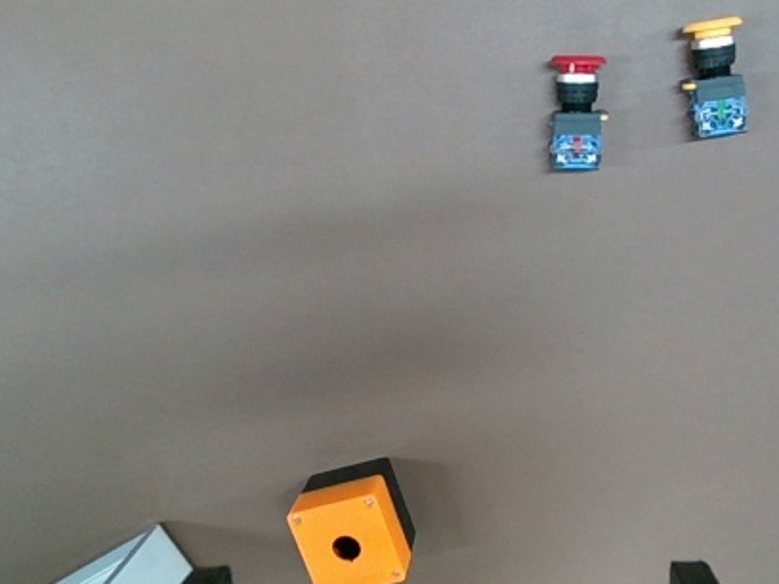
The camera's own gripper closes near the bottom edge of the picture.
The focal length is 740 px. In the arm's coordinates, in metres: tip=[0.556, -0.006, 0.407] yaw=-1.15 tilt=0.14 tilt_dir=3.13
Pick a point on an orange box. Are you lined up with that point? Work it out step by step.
Orange box: pixel (350, 523)
Where the gripper would land: (513, 254)
Offset right in the picture ≈ -0.123 m
Offset up in the picture ≈ -0.196 m
Picture right, in the arm's axes = (cos(yaw), sin(yaw)) = (cos(-1.15), sin(-1.15)) = (0.408, -0.913)
Picture up, in the arm's axes = (-sin(yaw), cos(yaw)) = (0.913, 0.408)
Move = offset right × picture right + offset up × picture up = -0.123 × (0.408, -0.913) + (-0.196) × (0.913, 0.408) = (-0.229, 0.032) m
Target = tip + move = (0.556, -0.006) + (-0.229, 0.032) = (0.327, 0.026) m
Distance to move = √((-0.229)² + 0.032²) = 0.231 m
Lined up (within 0.02 m)? 0.231 ≥ 0.02, so no
